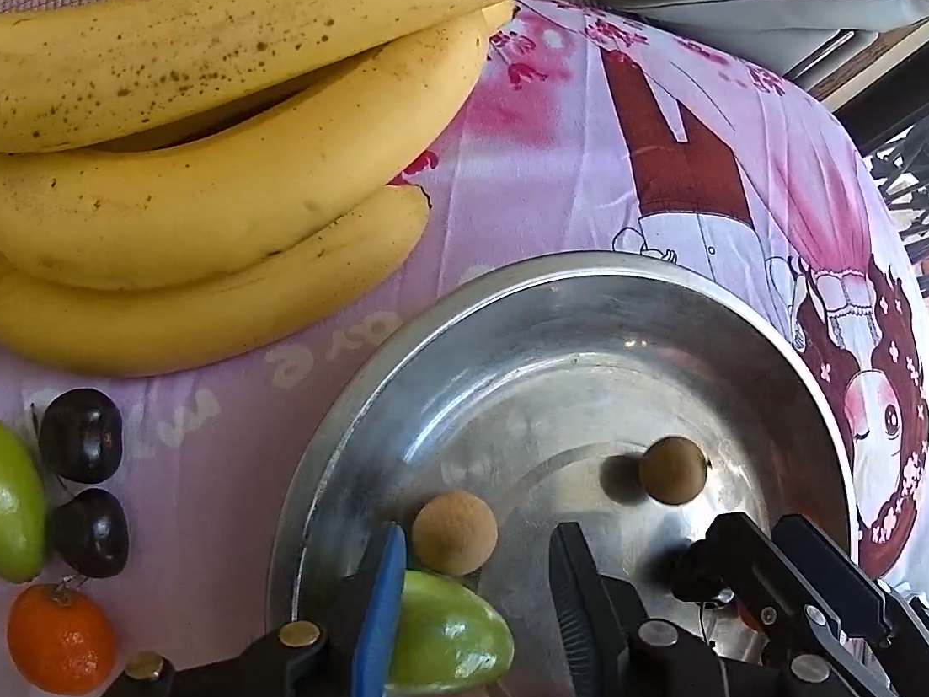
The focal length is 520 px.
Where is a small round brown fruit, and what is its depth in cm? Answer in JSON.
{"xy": [454, 535], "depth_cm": 14.8}
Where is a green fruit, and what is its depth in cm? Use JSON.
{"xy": [454, 642], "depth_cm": 12.9}
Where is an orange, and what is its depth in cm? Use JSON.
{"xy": [61, 638], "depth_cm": 10.3}
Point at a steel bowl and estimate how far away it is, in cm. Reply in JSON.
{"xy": [528, 391], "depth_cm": 18.1}
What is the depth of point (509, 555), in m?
0.172
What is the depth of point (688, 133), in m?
0.239
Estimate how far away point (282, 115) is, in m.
0.112
